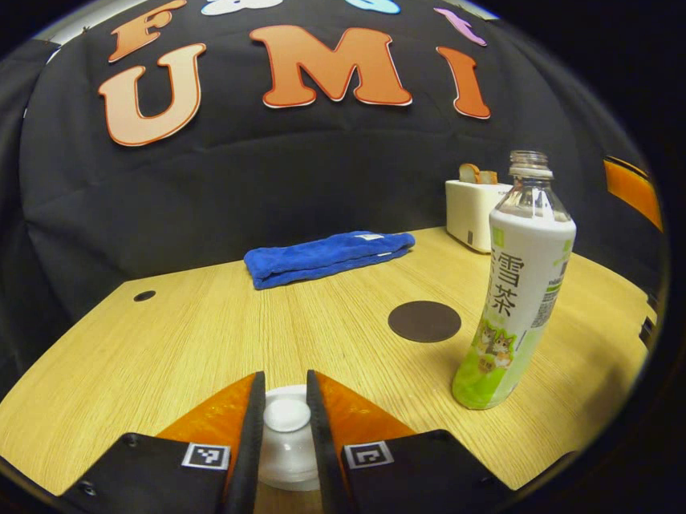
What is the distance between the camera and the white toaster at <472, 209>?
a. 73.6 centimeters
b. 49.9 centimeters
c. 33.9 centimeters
b
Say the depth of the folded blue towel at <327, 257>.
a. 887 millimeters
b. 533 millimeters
b
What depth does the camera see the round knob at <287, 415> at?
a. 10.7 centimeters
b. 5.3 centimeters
a
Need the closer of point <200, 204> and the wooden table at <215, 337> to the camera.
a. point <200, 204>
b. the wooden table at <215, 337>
b
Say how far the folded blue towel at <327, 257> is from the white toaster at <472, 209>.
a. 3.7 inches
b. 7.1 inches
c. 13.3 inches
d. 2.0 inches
c
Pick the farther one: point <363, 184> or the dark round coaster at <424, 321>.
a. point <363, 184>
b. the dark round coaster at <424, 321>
a
